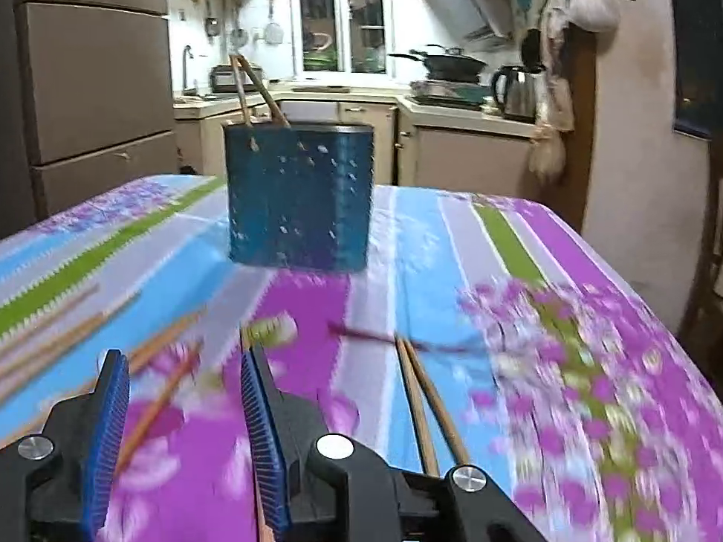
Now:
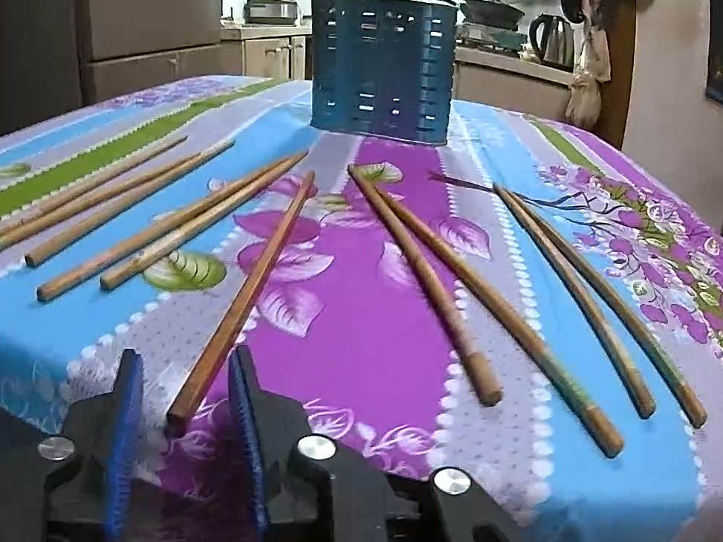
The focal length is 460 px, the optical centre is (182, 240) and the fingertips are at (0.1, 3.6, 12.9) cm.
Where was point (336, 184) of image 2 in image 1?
[220, 354]
